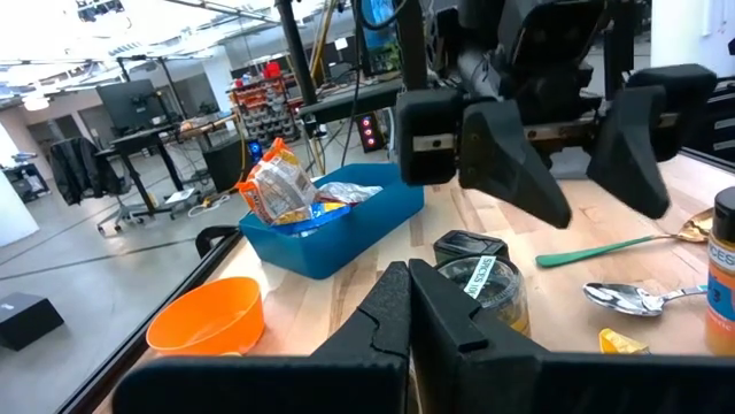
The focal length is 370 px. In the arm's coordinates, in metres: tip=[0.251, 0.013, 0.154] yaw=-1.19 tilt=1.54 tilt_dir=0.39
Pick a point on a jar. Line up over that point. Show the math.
Jar: at (716, 337)
Where the gripper would land: below the picture
Error right in the picture ≈ 0.181 m
Error up in the picture ≈ 0.101 m
Picture right, in the arm's axes = (cos(yaw), sin(yaw)) = (cos(-1.19), sin(-1.19)) = (0.372, -0.928)
Picture up, in the arm's axes = (-sin(yaw), cos(yaw)) = (0.928, 0.372)
Move = error right · picture right + error up · picture up = 0.181 · (0.372, -0.928) + 0.101 · (0.928, 0.372) = (0.161, -0.130) m
Target = tip + move = (0.251, 0.013) + (0.161, -0.130) = (0.412, -0.117) m
Distance to move = √(0.161² + (-0.130)²) = 0.207 m
Lined up before moving (within 0.02 m)? 0.207 ≥ 0.02, so no
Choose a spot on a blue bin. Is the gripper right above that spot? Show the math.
Blue bin: at (315, 254)
Where the gripper would land: below the picture
Error right in the picture ≈ -0.122 m
Error up in the picture ≈ 0.317 m
Picture right, in the arm's axes = (cos(yaw), sin(yaw)) = (cos(-1.19), sin(-1.19)) = (0.372, -0.928)
Picture up, in the arm's axes = (-sin(yaw), cos(yaw)) = (0.928, 0.372)
Move = error right · picture right + error up · picture up = -0.122 · (0.372, -0.928) + 0.317 · (0.928, 0.372) = (0.249, 0.231) m
Target = tip + move = (0.251, 0.013) + (0.249, 0.231) = (0.500, 0.244) m
Distance to move = √(0.249² + 0.231²) = 0.340 m
Lined up (within 0.02 m)? 0.340 ≥ 0.02, so no
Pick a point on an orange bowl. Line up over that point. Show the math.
Orange bowl: at (204, 315)
Where the gripper would land: below the picture
Error right in the picture ≈ -0.256 m
Error up in the picture ≈ 0.263 m
Picture right, in the arm's axes = (cos(yaw), sin(yaw)) = (cos(-1.19), sin(-1.19)) = (0.372, -0.928)
Picture up, in the arm's axes = (-sin(yaw), cos(yaw)) = (0.928, 0.372)
Move = error right · picture right + error up · picture up = -0.256 · (0.372, -0.928) + 0.263 · (0.928, 0.372) = (0.149, 0.335) m
Target = tip + move = (0.251, 0.013) + (0.149, 0.335) = (0.400, 0.348) m
Distance to move = √(0.149² + 0.335²) = 0.367 m
Lined up before moving (within 0.02 m)? 0.367 ≥ 0.02, so no
